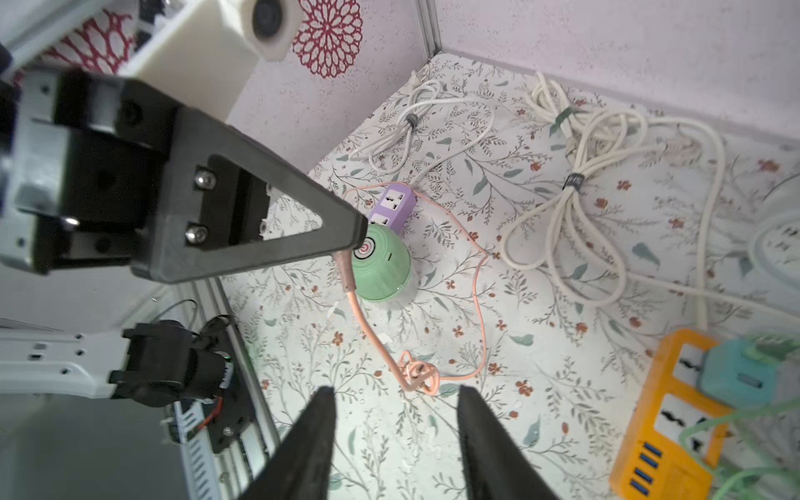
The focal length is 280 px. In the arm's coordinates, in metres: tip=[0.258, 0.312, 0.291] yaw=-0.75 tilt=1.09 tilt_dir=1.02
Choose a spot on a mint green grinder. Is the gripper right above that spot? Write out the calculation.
Mint green grinder: pixel (383, 268)
Where the gripper would land: (483, 433)
Offset right in the image ≈ -0.079 m
Offset up in the image ≈ 0.151 m
Image right, in the arm's axes = (cos(yaw), sin(yaw)) = (cos(-0.75), sin(-0.75)) = (0.732, -0.682)
Image up, in the arm's axes = (-sin(yaw), cos(yaw)) = (0.682, 0.732)
Move = offset right * image right + offset up * image up = -0.079 * (0.732, -0.682) + 0.151 * (0.682, 0.732) = (0.045, 0.164) m
Target = tip + move = (0.258, 0.312) + (0.045, 0.164) = (0.303, 0.476) m
Distance to move = sqrt(0.045^2 + 0.164^2) = 0.170 m
Lined up (within 0.02 m)? 0.170 >= 0.02, so no
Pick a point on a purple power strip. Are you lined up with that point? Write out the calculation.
Purple power strip: pixel (391, 208)
Where the gripper would land: (483, 433)
Offset right in the image ≈ -0.097 m
Offset up in the image ≈ 0.296 m
Image right, in the arm's axes = (cos(yaw), sin(yaw)) = (cos(-0.75), sin(-0.75)) = (0.732, -0.682)
Image up, in the arm's axes = (-sin(yaw), cos(yaw)) = (0.682, 0.732)
Move = offset right * image right + offset up * image up = -0.097 * (0.732, -0.682) + 0.296 * (0.682, 0.732) = (0.131, 0.283) m
Target = tip + move = (0.258, 0.312) + (0.131, 0.283) = (0.389, 0.595) m
Distance to move = sqrt(0.131^2 + 0.283^2) = 0.312 m
Lined up (within 0.02 m)? 0.312 >= 0.02, so no
